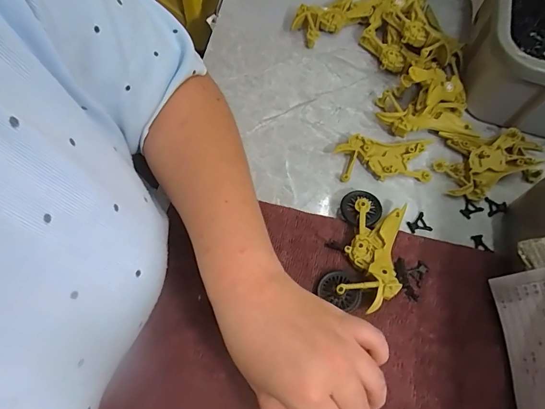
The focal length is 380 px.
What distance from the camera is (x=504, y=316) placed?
1.029 ft

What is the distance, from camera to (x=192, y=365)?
304 millimetres

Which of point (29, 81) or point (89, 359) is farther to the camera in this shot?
point (89, 359)

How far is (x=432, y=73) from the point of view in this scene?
409mm

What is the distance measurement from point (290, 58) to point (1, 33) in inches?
12.81

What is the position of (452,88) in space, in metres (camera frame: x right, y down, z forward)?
(0.198, -0.127, 0.412)

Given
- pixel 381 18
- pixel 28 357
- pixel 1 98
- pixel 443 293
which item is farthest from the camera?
pixel 381 18

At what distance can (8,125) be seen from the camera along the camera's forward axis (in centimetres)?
18.1

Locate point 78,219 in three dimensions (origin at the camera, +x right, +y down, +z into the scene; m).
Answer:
(-0.109, 0.008, 0.216)

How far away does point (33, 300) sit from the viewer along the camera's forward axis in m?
0.201

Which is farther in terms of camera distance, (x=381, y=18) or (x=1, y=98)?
(x=381, y=18)

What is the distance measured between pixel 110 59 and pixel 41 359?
0.186 metres

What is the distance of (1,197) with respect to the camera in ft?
0.603

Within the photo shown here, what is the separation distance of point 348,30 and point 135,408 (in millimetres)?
469

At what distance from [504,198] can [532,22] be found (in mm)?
282

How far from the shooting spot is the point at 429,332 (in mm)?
322

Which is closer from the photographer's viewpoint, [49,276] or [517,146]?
[49,276]

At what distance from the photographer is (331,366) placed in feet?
0.748

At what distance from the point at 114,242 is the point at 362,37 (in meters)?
0.383

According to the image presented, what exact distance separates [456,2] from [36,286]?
59.2cm

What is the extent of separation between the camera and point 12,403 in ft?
0.650

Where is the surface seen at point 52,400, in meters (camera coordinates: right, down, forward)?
(-0.124, 0.111, 0.216)

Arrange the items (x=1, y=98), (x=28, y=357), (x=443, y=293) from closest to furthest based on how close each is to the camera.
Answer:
(x=1, y=98) → (x=28, y=357) → (x=443, y=293)
